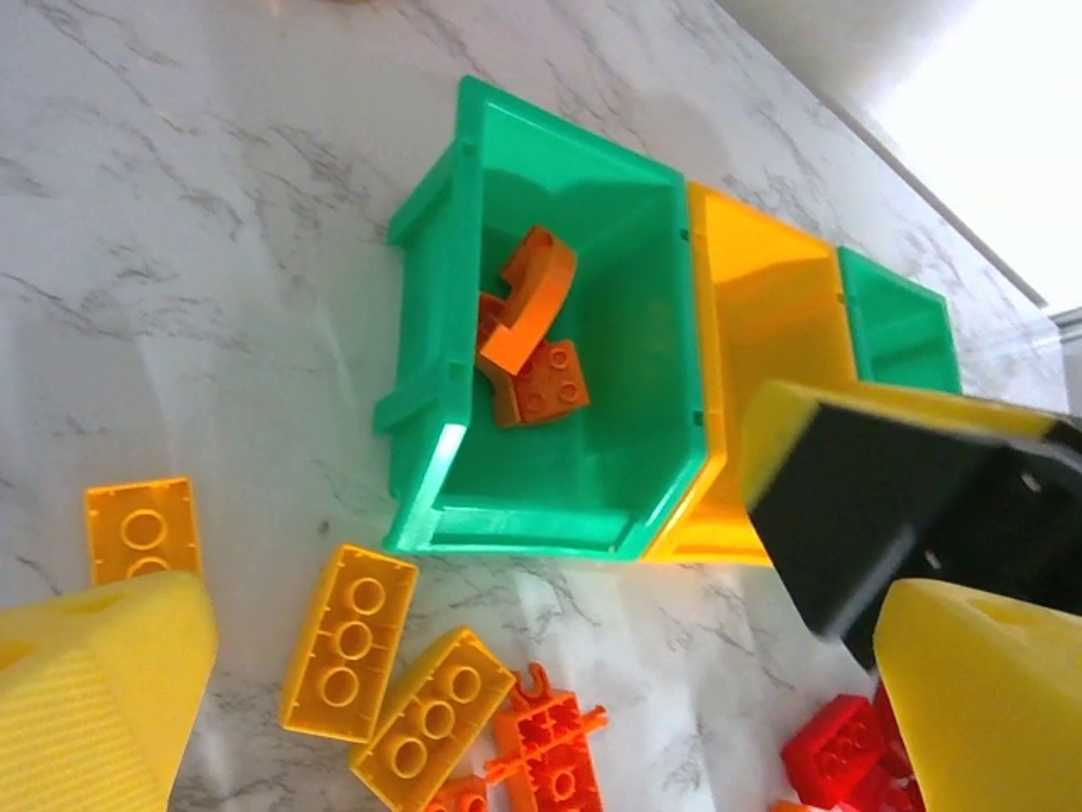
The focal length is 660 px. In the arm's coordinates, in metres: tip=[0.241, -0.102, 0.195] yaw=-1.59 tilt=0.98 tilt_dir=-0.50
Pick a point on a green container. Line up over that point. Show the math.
Green container: pixel (587, 482)
Going straight down, the gripper lands at: (257, 609)
Error right in the picture ≈ 0.145 m
Error up in the picture ≈ 0.064 m
Picture right, in the arm's axes = (cos(yaw), sin(yaw)) = (cos(-1.59), sin(-1.59)) = (-0.019, -1.000)
Picture up, in the arm's axes = (-sin(yaw), cos(yaw)) = (1.000, -0.019)
Move = error right × picture right + error up × picture up = 0.145 × (-0.019, -1.000) + 0.064 × (1.000, -0.019) = (0.061, -0.146) m
New position = tip + move = (0.241, -0.102) + (0.061, -0.146) = (0.302, -0.248) m
Distance to move = √(0.061² + (-0.146)²) = 0.158 m
Lined up before moving (within 0.02 m)? 0.158 ≥ 0.02, so no
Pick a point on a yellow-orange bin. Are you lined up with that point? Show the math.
Yellow-orange bin: pixel (768, 279)
Going straight down, the gripper lands at: (257, 609)
Error right in the picture ≈ 0.250 m
Error up in the picture ≈ 0.192 m
Picture right, in the arm's axes = (cos(yaw), sin(yaw)) = (cos(-1.59), sin(-1.59)) = (-0.019, -1.000)
Picture up, in the arm's axes = (-sin(yaw), cos(yaw)) = (1.000, -0.019)
Move = error right × picture right + error up × picture up = 0.250 × (-0.019, -1.000) + 0.192 × (1.000, -0.019) = (0.187, -0.254) m
New position = tip + move = (0.241, -0.102) + (0.187, -0.254) = (0.428, -0.356) m
Distance to move = √(0.187² + (-0.254)²) = 0.315 m
Lined up (within 0.02 m)? 0.315 ≥ 0.02, so no
